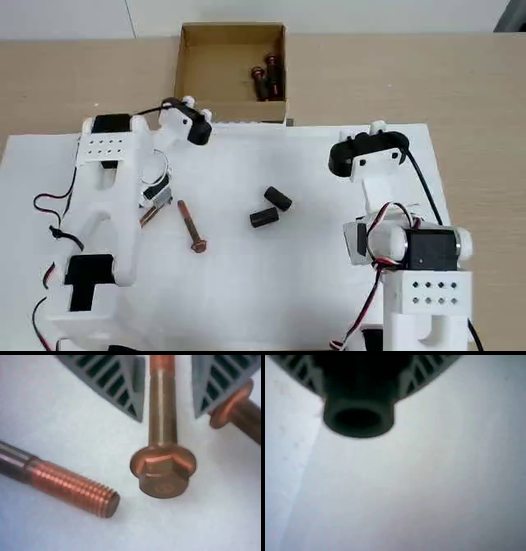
| range to the spot at (486, 474) | 239 mm |
| camera-to-spot at (298, 496) distance | 234 mm |
| Euclidean distance the spot at (279, 442) to the spot at (340, 450) | 74 mm |
| camera range to the spot at (279, 442) | 227 mm |
| the spot at (327, 504) distance from the spot at (298, 496) | 38 mm |
| depth at the spot at (327, 504) | 236 mm |
| the spot at (340, 450) depth | 230 mm |
